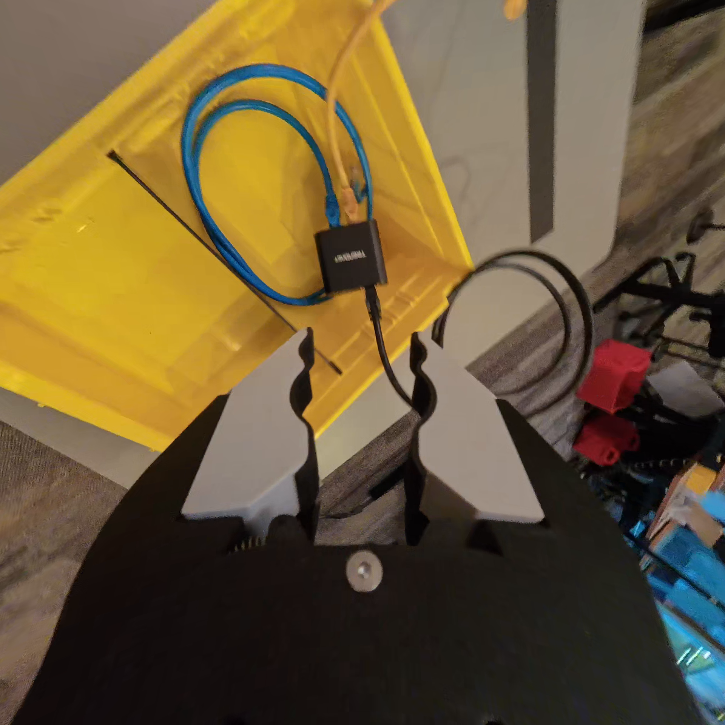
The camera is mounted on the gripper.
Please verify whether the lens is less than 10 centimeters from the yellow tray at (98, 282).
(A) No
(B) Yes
(A) No
